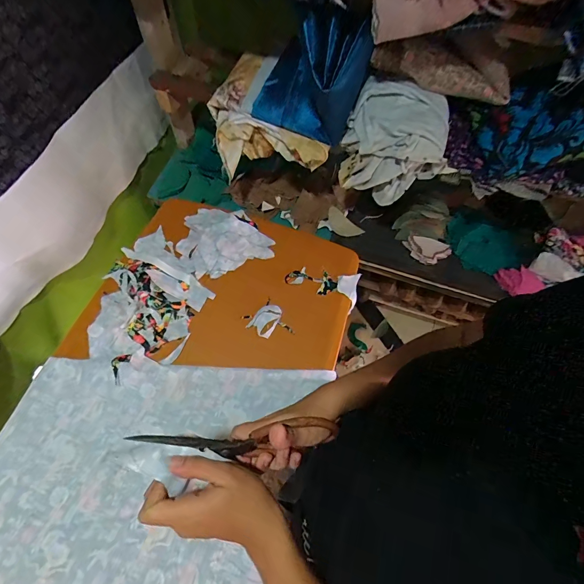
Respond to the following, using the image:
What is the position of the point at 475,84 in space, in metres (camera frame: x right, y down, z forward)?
(0.327, -0.371, 0.608)

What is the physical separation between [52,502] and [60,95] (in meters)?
0.709

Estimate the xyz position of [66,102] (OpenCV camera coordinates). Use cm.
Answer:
(-44.1, -37.0, 66.6)

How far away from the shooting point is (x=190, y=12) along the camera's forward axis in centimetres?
91.3

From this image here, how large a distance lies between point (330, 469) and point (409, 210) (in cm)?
71.9

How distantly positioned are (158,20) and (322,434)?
89.1 centimetres

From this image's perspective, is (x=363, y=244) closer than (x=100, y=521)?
No

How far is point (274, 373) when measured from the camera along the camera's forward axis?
59.7 cm

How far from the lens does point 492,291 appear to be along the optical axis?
2.727 feet

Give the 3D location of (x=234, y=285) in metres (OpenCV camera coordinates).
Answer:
(-0.123, -0.014, 0.726)

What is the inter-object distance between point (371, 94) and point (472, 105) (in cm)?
19.5

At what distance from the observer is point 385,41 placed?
1.729 ft

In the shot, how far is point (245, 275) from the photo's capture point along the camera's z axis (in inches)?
28.45

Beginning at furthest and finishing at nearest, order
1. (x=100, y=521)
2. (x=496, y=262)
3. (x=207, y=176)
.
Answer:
(x=207, y=176) > (x=496, y=262) > (x=100, y=521)

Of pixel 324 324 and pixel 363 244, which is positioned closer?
pixel 324 324

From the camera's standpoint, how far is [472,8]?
477 mm

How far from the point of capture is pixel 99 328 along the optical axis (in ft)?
2.102

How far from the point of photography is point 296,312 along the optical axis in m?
0.741

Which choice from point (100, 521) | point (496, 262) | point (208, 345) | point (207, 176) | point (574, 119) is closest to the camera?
point (100, 521)

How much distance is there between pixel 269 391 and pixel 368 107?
541 millimetres

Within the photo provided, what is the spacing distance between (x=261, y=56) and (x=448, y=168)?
436 millimetres

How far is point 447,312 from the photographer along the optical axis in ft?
3.617

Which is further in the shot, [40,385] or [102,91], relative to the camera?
[102,91]
